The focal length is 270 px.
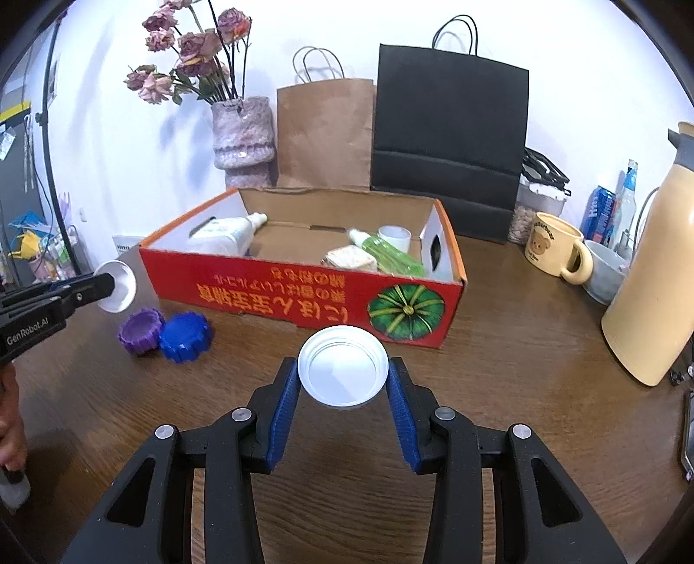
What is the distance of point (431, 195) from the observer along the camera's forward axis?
0.40 meters

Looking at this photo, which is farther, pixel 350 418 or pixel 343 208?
pixel 343 208

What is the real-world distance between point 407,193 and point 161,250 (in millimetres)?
367

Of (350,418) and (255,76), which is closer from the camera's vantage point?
(350,418)

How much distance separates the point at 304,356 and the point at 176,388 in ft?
0.46

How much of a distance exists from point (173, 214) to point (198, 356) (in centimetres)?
73.2

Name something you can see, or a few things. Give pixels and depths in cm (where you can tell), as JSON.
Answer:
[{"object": "round white plastic lid", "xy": [343, 373], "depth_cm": 11.2}, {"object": "cream thermos jug", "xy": [655, 286]}, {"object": "yellow bear mug", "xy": [553, 252], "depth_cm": 30.9}, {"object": "brown wooden table", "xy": [521, 369], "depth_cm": 19.3}]

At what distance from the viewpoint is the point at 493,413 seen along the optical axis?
0.16 m

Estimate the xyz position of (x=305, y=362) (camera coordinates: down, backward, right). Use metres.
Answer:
(0.030, -0.113, -0.016)

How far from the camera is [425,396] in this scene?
85 millimetres

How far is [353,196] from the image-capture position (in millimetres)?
371

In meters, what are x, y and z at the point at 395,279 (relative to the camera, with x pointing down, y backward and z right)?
(-0.010, -0.181, 0.036)

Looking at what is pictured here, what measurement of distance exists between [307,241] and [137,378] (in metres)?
0.28

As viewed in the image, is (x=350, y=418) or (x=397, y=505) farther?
(x=350, y=418)

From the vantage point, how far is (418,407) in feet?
0.26

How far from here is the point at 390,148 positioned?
1.235ft

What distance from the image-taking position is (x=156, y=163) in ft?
2.01

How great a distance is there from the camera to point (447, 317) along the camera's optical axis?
7.57 inches
